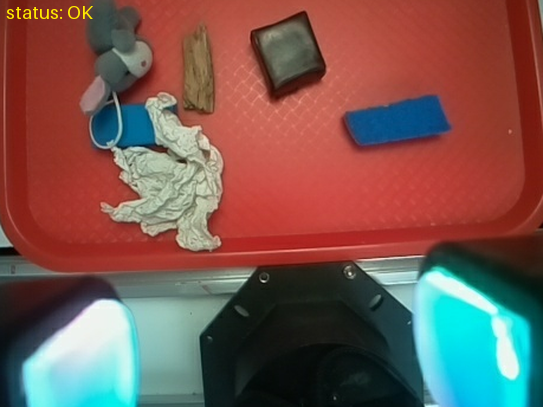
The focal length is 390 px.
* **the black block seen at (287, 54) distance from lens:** 283 mm
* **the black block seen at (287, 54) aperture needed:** 45 mm
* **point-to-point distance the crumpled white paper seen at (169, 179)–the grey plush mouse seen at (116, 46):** 102 mm
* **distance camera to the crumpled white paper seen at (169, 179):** 287 mm
